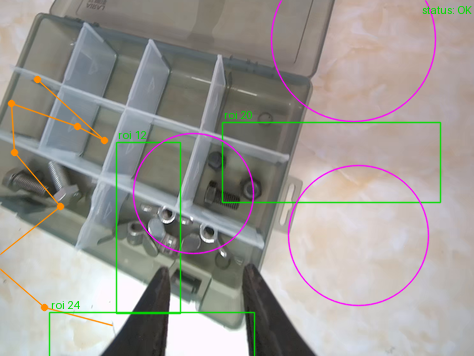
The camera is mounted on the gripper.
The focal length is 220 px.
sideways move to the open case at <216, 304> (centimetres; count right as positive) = 1.0
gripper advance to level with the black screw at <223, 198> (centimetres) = 10.5
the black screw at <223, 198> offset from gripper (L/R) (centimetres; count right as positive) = 1.8
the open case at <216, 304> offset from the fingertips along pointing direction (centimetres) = 4.7
